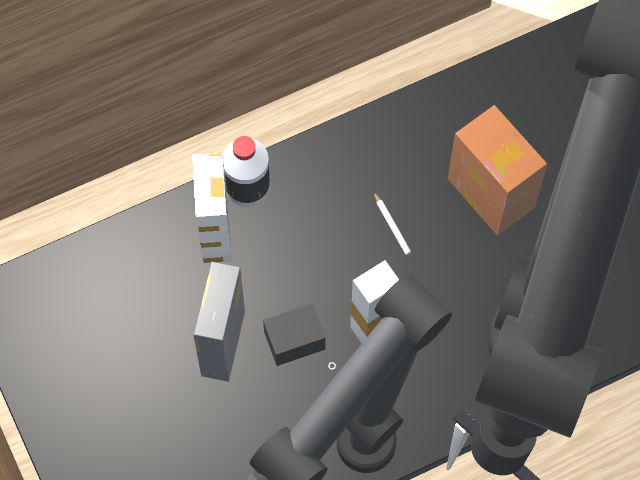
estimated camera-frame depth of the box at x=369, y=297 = 2.37 m.
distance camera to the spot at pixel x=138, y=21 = 2.89 m.
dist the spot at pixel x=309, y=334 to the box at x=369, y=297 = 0.15 m.
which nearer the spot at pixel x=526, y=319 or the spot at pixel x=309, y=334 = The spot at pixel x=526, y=319.
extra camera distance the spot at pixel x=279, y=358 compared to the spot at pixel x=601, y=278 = 0.54 m.
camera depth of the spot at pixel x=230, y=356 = 2.48 m.
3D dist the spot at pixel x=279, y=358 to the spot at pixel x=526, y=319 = 0.59 m.
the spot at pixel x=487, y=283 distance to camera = 2.57 m.
